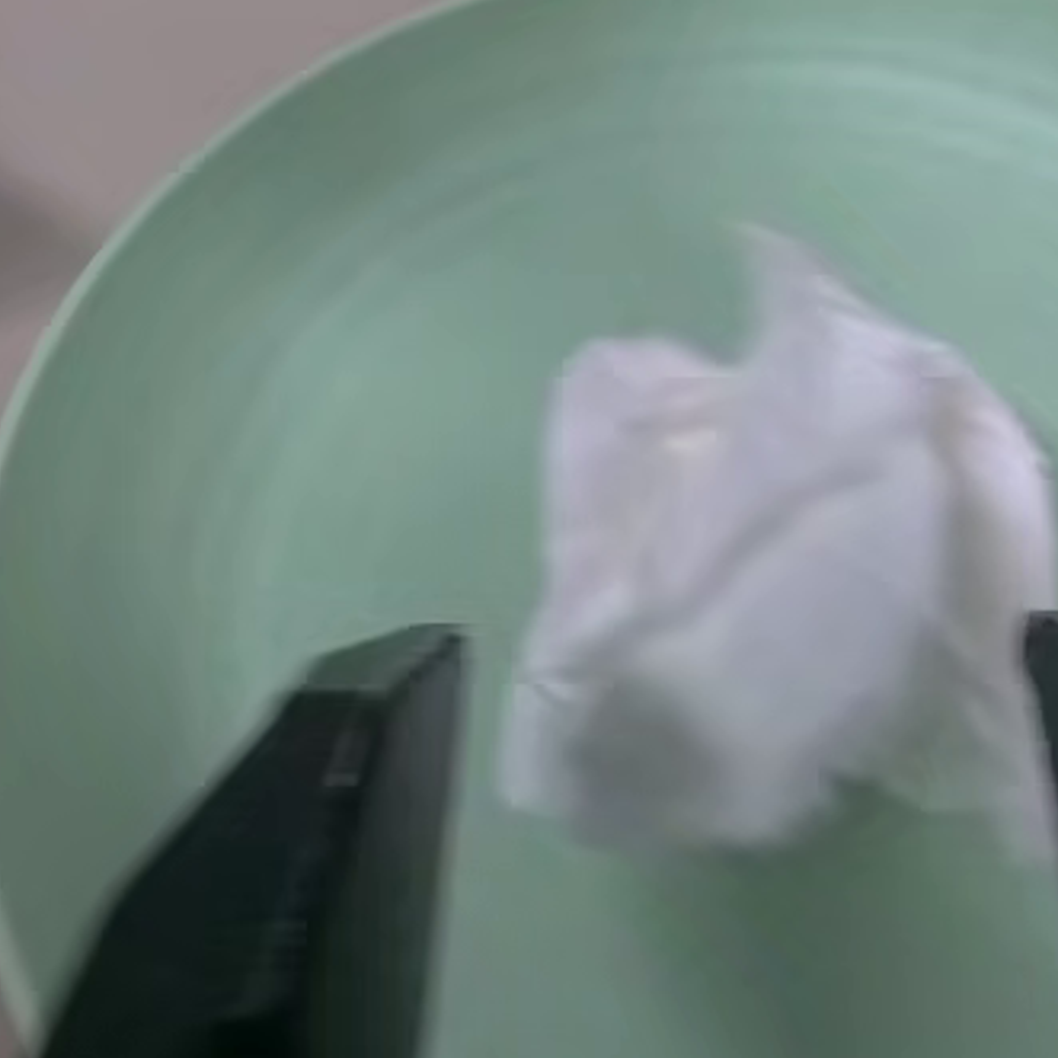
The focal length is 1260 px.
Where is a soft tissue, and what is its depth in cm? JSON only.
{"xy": [784, 583], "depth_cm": 13.4}
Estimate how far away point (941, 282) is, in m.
0.20
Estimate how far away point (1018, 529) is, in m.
0.14
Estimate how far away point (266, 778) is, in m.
0.07
